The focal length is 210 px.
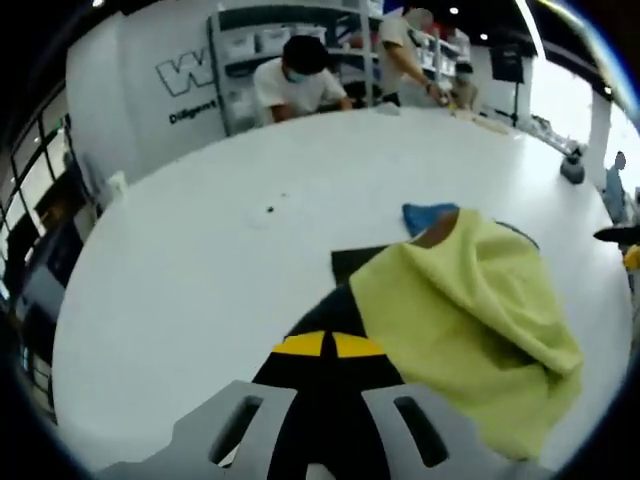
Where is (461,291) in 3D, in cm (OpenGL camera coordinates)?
(7.6, -2.9, -9.8)

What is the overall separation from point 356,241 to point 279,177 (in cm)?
19.6

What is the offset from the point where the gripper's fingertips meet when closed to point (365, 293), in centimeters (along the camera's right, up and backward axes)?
(2.6, 2.0, 0.6)

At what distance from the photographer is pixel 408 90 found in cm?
99.6

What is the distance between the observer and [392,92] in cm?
104.5

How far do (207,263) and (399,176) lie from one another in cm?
29.0

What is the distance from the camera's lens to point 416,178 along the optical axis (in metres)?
0.299

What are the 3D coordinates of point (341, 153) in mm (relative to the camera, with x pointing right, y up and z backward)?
(33, 171, -396)

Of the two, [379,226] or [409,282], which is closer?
[409,282]

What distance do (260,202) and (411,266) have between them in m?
0.223

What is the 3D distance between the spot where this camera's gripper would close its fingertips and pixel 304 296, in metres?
0.044

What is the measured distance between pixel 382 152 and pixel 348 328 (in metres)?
0.374

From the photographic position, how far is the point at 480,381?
0.074 meters

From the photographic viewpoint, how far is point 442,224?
0.160m

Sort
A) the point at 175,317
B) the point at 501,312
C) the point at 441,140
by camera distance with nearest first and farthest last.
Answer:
the point at 501,312 < the point at 175,317 < the point at 441,140

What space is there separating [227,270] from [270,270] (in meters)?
0.046

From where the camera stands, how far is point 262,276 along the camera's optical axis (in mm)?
184

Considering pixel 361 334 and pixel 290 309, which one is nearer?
pixel 361 334

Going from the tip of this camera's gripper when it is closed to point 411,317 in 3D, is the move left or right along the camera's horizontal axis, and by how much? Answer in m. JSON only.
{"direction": "right", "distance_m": 0.052}

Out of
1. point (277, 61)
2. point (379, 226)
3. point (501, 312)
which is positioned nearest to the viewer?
point (501, 312)

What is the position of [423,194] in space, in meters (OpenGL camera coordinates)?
(0.135, 0.062, -0.264)

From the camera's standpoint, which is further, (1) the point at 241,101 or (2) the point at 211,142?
(2) the point at 211,142

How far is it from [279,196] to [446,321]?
0.251 metres

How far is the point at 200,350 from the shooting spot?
13.1cm

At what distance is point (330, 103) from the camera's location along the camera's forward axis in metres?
1.061

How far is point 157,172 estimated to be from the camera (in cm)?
53.7

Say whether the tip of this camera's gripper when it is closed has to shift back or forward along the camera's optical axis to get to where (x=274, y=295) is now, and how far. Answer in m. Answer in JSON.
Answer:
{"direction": "forward", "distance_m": 0.044}
